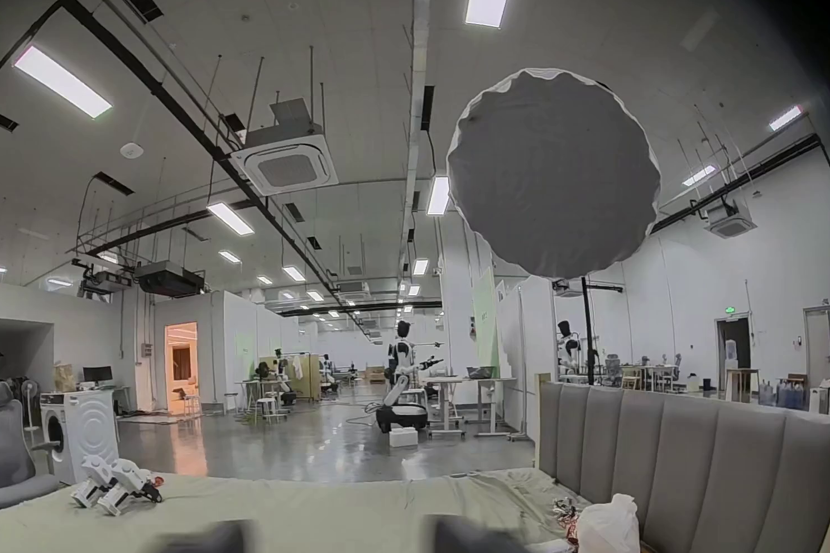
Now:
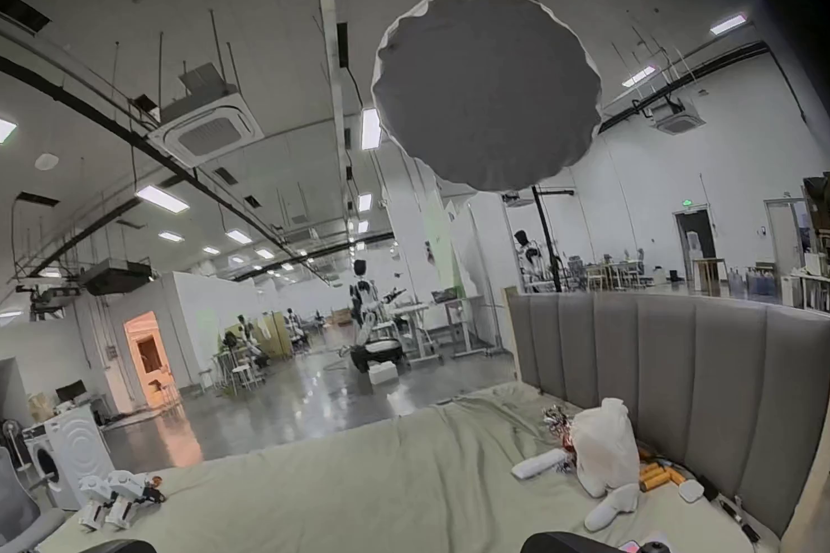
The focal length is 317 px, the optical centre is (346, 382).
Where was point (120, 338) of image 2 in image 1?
[158, 339]
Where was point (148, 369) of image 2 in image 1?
[177, 376]
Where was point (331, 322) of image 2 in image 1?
[363, 377]
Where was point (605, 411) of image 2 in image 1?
[614, 506]
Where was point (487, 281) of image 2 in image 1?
[523, 366]
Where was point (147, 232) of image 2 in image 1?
[208, 247]
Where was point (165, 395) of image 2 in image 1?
[187, 405]
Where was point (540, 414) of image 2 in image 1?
[550, 504]
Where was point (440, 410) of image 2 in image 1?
[452, 482]
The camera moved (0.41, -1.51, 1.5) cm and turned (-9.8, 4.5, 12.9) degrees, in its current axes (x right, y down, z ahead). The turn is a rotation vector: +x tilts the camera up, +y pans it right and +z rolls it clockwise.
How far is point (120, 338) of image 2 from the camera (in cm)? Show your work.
In image 1: (158, 339)
Lens distortion: too large to triangulate
Depth by eye ≈ 694.9 cm
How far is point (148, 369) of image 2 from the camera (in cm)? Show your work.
In image 1: (177, 376)
Lens distortion: too large to triangulate
Depth by eye ≈ 730.6 cm
